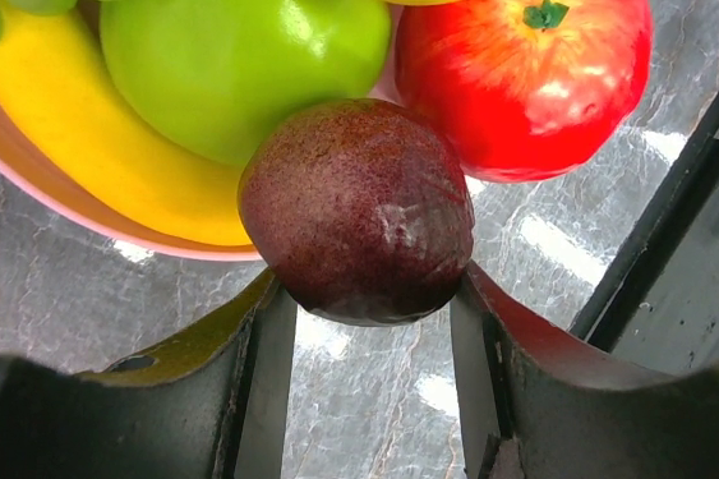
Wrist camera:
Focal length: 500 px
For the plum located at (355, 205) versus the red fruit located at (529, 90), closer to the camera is the plum.
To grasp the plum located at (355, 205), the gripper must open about 5.0 cm.
